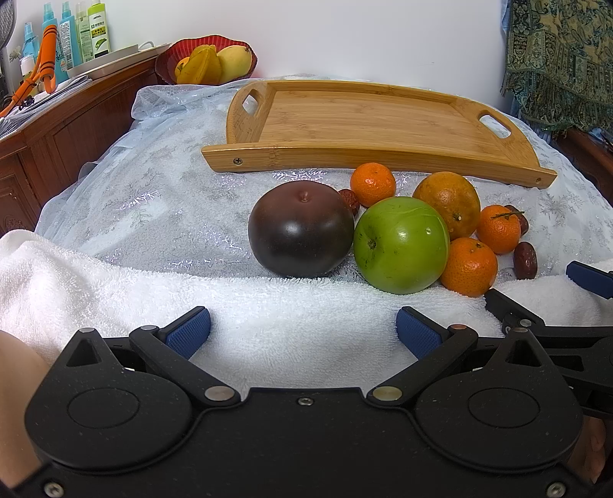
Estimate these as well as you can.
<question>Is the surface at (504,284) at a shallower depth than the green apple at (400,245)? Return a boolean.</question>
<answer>false</answer>
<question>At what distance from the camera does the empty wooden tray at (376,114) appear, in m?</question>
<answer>Depth: 0.35m.</answer>
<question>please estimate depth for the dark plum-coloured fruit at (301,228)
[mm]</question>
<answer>158mm.</answer>
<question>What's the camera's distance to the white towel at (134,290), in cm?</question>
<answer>Roughly 16cm from the viewpoint.</answer>
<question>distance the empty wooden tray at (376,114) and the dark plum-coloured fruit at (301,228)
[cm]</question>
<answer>approx 27cm</answer>
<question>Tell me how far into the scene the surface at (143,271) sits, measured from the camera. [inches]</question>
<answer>Roughly 7in.</answer>
